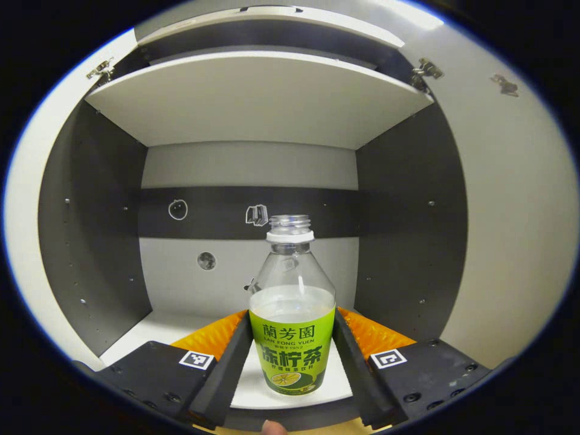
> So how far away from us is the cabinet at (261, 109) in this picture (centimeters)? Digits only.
25.8
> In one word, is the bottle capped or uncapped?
Uncapped
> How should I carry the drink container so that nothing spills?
Keep it upright and squeeze gently.
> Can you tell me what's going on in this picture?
A fisheye view shows a gripper holding a clear plastic drink bottle with a green label inside a grey and white cabinet.
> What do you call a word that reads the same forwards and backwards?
A palindrome
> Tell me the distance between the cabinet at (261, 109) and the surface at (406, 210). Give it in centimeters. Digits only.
29.5
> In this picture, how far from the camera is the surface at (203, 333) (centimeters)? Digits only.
9.3
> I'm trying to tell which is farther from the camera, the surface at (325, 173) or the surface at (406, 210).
surface at (325, 173)
